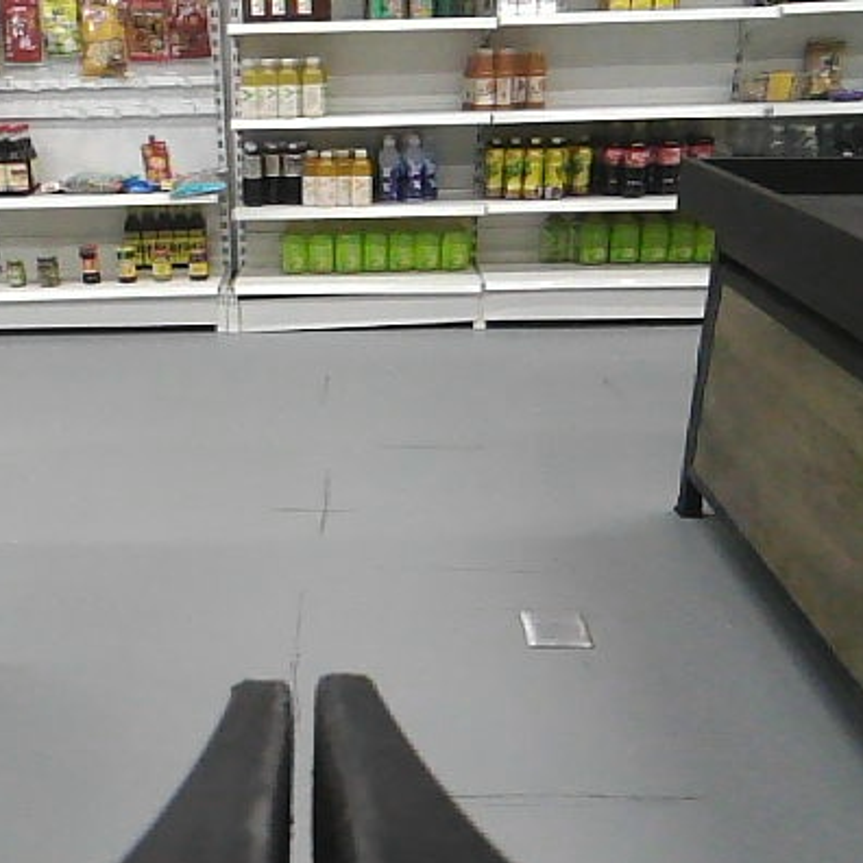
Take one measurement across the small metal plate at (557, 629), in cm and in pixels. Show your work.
Physical span ≈ 11.3 cm
Edge pixels: (524, 629), (587, 629)
Span in pixels = 587 - 524 = 63 px
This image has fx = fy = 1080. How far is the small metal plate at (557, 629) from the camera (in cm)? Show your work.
Depth = focal length × physical span / span in pixels = 1080 × 11.3 / 63 = 193.7 cm
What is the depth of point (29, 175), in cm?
391.8
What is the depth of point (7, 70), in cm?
398.8
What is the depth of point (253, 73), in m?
3.667
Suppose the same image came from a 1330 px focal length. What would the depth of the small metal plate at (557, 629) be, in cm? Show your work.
Depth = focal length × physical span / span in pixels = 1330 × 11.3 / 63 = 238.6 cm
